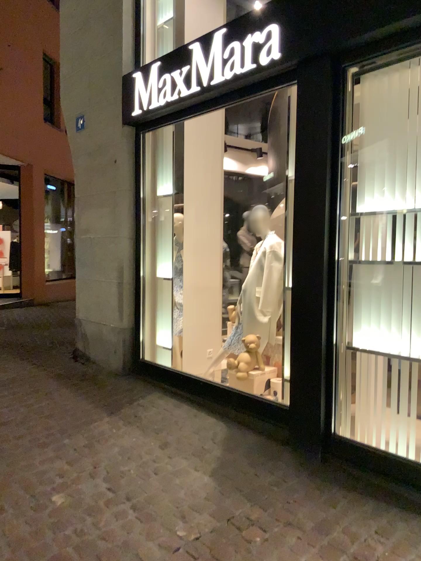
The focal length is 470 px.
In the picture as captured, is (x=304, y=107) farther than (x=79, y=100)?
No

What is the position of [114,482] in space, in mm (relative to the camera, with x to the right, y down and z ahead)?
(-528, 1148, 2576)

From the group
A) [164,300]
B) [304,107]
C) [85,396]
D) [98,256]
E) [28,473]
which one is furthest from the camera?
[164,300]

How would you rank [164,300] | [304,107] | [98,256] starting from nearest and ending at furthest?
1. [304,107]
2. [98,256]
3. [164,300]

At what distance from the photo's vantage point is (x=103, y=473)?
8.74ft

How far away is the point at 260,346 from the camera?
413cm

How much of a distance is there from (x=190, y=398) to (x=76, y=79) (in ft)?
10.5

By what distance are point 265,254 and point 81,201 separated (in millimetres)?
1834

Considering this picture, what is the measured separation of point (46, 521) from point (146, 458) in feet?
2.52

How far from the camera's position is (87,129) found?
4.45 metres

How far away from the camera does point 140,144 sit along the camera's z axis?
180 inches

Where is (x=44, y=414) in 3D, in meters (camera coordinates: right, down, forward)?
(-1.23, 1.04, 3.47)

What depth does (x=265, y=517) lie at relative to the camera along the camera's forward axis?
7.67 ft

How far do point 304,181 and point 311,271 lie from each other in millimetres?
558

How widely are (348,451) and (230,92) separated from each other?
2.57m

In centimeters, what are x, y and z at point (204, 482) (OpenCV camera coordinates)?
(-3, 117, 262)

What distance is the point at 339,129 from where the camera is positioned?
288 cm

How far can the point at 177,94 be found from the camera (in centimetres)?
371

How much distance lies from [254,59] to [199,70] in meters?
0.55

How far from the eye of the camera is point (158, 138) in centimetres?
462

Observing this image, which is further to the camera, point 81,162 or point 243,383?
point 81,162

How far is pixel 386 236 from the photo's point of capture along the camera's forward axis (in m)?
3.37

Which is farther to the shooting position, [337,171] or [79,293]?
[79,293]
